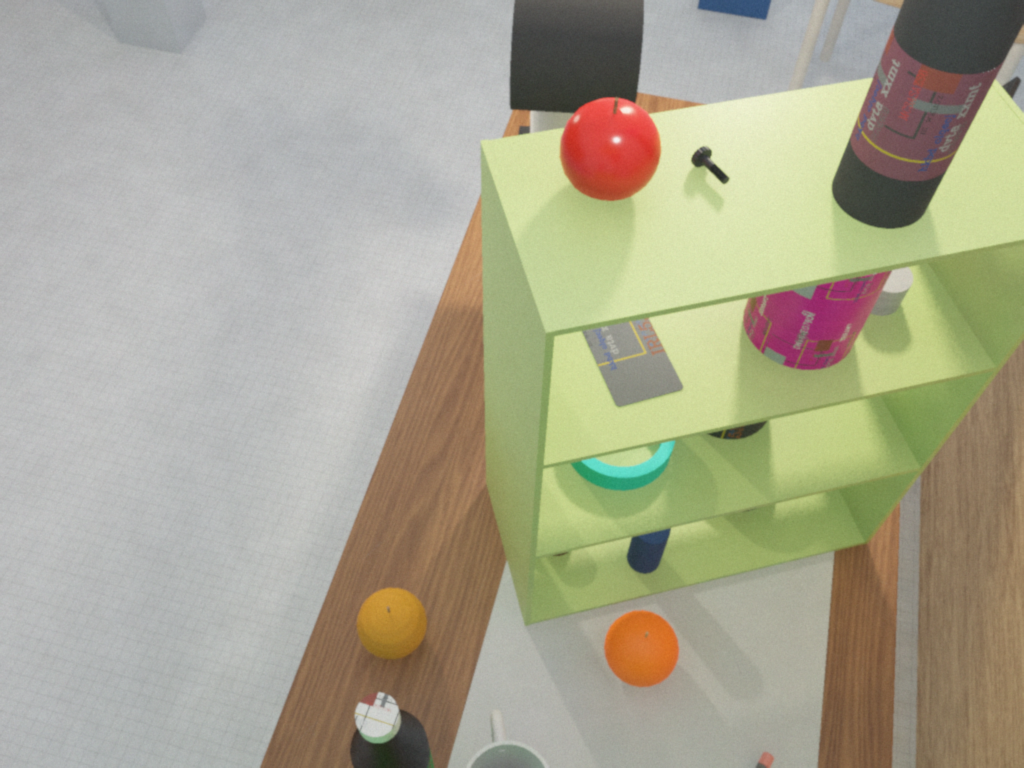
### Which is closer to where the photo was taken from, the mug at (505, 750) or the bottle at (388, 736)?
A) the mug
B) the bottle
B) the bottle

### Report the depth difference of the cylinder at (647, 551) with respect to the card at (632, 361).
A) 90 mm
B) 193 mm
B) 193 mm

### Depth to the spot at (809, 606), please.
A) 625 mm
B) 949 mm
B) 949 mm

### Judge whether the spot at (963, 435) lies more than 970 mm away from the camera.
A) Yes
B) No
A) Yes

